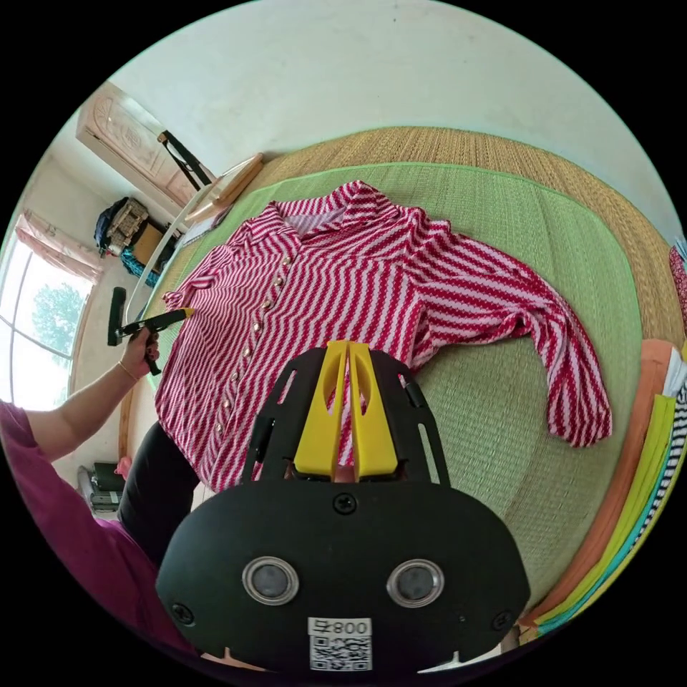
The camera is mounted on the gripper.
Question: Let me check the distance from the spot at (x=242, y=181) to the spot at (x=501, y=464). Answer in mm. Just the number.
Answer: 1060

Question: what is distance of the mat at (x=501, y=401) to the camera
Answer in mm. Just the number.
Answer: 169

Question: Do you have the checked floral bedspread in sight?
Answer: No

